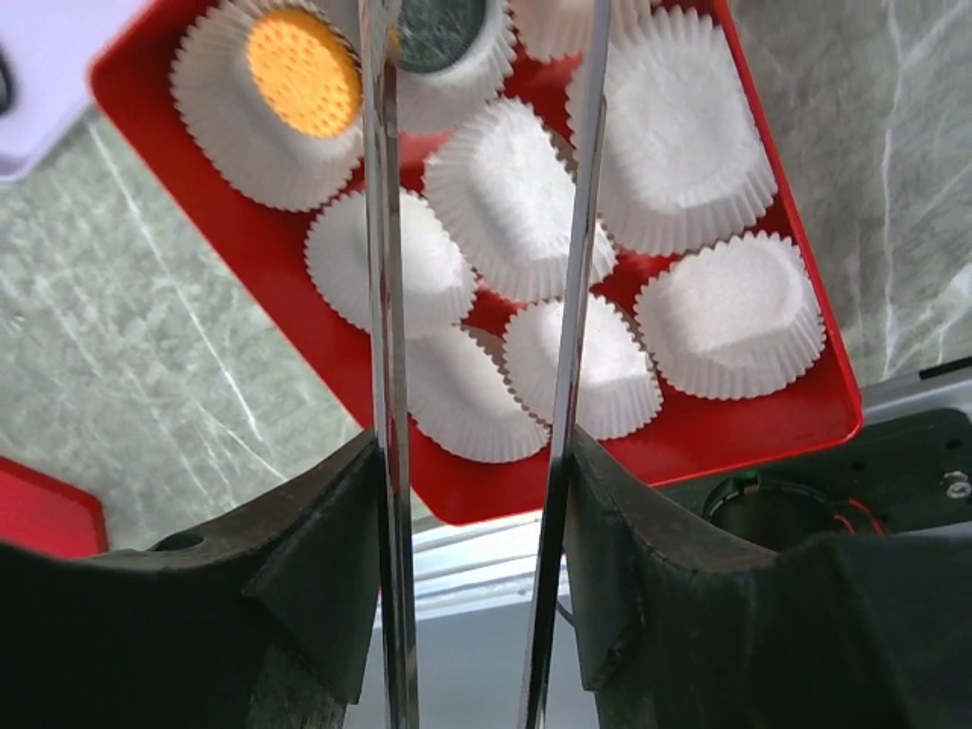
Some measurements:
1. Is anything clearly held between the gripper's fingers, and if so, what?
Can't tell; the fingertips are out of view
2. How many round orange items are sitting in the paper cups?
There is one round orange item.
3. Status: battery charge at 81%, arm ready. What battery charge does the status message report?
81%
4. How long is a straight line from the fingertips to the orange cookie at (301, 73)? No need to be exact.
~17 centimetres
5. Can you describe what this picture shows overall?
A wrist camera looks down past two long metal fingers at a red tray of white fluted paper cups on a grey-green surface with pale veins. Most of the cups look empty or upside down, while one near the top left has a round orange item in it and another near the top has something dark. Part of a pale purple object shows at the upper left, and another red object is at the lower left.
